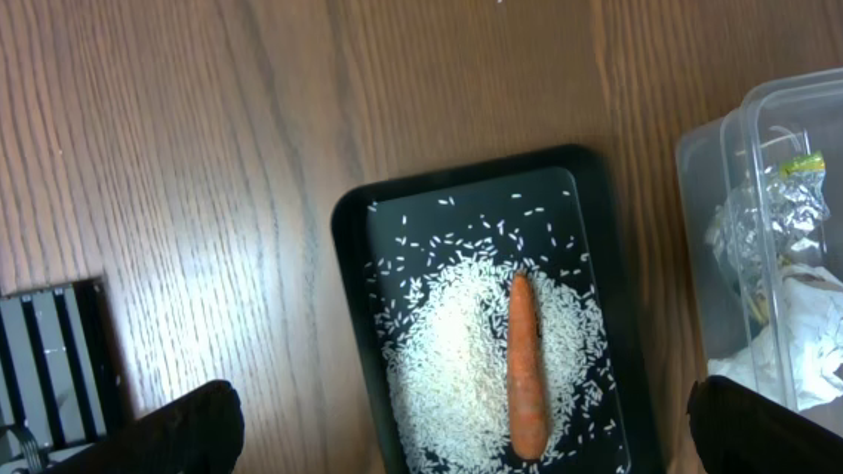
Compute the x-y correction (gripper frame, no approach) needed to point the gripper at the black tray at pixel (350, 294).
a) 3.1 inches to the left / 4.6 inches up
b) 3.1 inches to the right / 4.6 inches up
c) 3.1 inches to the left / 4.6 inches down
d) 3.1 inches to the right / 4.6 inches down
c)
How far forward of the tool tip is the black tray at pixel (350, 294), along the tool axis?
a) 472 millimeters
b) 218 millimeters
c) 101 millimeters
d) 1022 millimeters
b)
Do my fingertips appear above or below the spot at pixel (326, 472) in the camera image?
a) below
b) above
b)
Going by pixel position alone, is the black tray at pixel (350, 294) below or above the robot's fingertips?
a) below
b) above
b)
